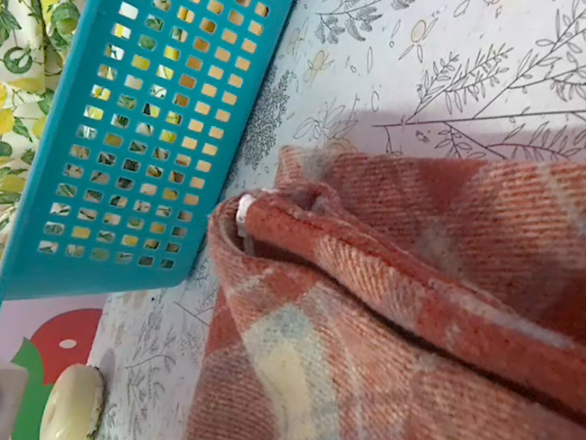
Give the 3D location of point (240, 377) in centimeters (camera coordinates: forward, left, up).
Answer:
(21.4, 1.7, -5.2)

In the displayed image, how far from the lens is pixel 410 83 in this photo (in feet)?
0.763

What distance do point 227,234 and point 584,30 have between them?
134 millimetres

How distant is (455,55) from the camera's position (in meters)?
0.211

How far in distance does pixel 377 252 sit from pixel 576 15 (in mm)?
91

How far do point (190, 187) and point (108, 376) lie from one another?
0.740 ft

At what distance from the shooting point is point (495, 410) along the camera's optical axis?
4.53 inches

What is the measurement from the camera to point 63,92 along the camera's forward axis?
12.33 inches

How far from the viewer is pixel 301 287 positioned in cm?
18.0

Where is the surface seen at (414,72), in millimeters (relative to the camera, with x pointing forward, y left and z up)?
(233, -51, 57)

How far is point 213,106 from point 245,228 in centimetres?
17.8

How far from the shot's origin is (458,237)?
0.156 metres

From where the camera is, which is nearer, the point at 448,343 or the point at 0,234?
the point at 448,343

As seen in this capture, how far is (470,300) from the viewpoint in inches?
4.99

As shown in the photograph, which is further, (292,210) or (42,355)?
(42,355)

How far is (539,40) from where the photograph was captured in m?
0.174

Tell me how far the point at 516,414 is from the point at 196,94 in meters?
0.284

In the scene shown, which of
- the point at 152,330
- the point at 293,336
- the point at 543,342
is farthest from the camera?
the point at 152,330

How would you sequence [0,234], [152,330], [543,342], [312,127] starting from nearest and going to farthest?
[543,342] < [312,127] < [0,234] < [152,330]

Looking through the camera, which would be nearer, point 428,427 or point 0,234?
point 428,427

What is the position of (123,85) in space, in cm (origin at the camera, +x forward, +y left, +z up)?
(33.3, 8.6, 6.7)

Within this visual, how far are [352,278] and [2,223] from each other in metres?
0.330

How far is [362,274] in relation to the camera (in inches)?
6.06
